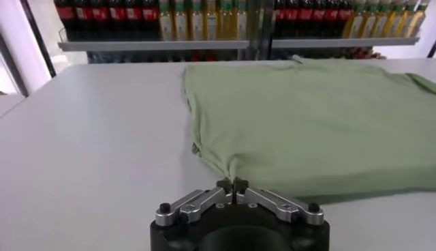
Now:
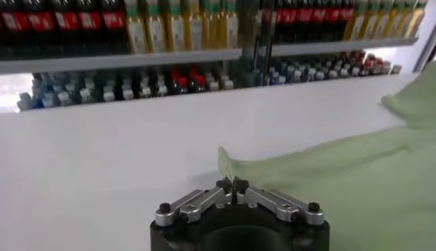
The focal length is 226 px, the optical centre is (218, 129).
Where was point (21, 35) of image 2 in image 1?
[85, 23]
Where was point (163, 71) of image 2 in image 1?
[185, 56]
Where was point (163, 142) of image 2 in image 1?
[170, 81]
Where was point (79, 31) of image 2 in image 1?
[124, 22]
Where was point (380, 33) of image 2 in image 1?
[379, 33]
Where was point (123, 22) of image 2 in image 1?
[156, 16]
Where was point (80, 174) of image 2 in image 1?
[125, 89]
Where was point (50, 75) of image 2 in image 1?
[99, 55]
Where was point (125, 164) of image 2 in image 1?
[148, 87]
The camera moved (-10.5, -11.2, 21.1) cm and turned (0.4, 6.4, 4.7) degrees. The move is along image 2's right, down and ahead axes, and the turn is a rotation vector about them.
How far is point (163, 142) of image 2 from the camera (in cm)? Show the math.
In image 1: (170, 81)
Lens distortion: small
Corrected for the turn = (170, 81) rotated by (-0.4, -6.4, -4.7) degrees = (139, 86)
Shift in y = 86 - 142 = -56 px
Pixels from centre = 86 - 129 = -43 px
Depth = (focal length × move down - pixels from centre × move ahead) / shift = (226 × (-11.2) - (-43) × 21.1) / (-56) = (-2531.2 - (-907.3)) / (-56) = -1623.9 / (-56) = 29.0 cm
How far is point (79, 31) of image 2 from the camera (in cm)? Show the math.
In image 1: (124, 22)
Lens distortion: small
Corrected for the turn = (124, 22) rotated by (-0.4, -6.4, -4.7) degrees = (84, 27)
Shift in x = 84 - 79 = 5 px, too small to triangulate
Depth by eye ≈ 75.0 cm
